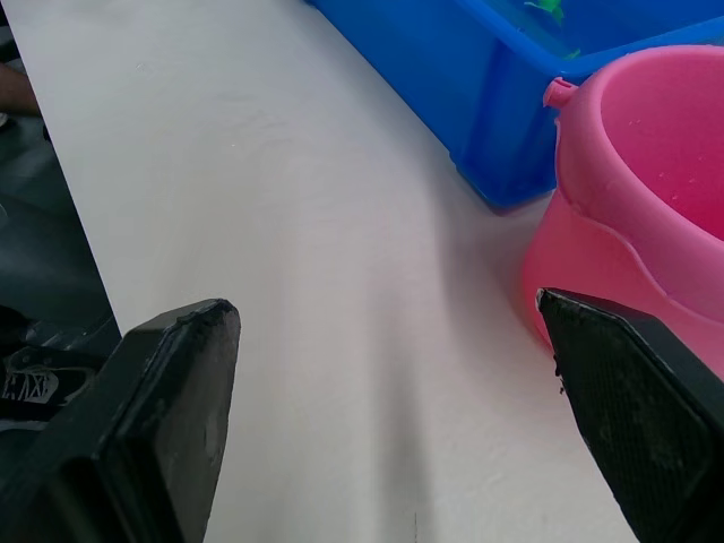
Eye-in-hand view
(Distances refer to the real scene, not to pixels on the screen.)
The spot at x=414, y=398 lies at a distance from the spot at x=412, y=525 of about 4.6 centimetres.
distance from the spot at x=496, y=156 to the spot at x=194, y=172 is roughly 16.4 centimetres
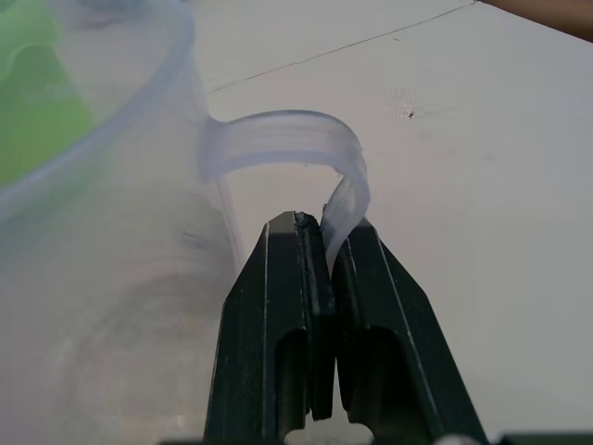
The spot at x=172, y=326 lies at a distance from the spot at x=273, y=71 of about 21.1 centimetres.
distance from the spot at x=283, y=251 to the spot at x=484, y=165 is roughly 16.0 centimetres
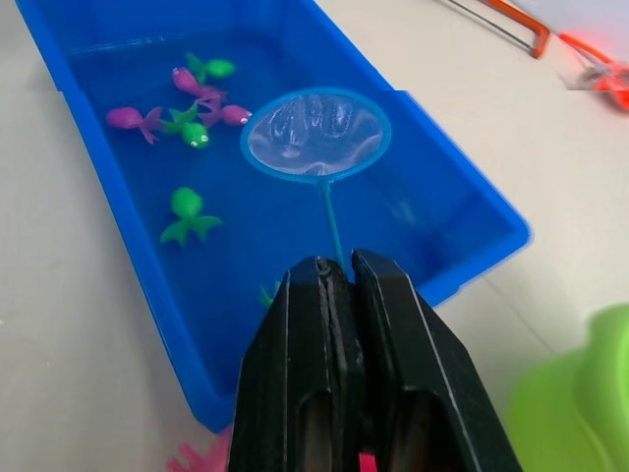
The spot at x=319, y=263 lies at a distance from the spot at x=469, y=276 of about 14.6 centimetres.
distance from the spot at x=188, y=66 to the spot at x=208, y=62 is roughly 1.9 centimetres
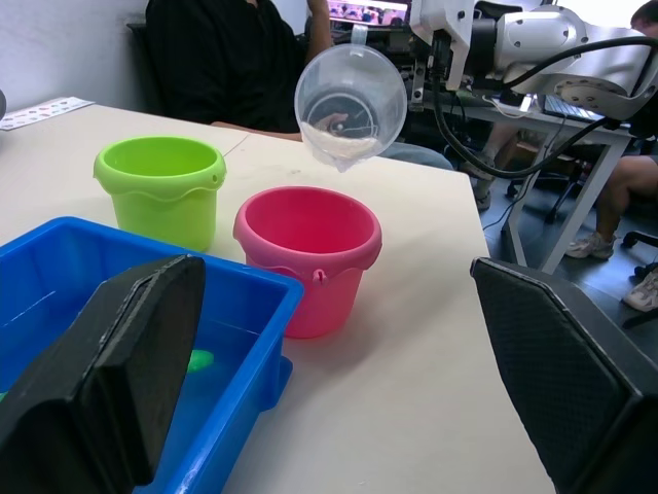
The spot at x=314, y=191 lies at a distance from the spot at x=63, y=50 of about 70.7 centimetres.
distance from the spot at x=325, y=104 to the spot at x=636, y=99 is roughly 25.4 centimetres
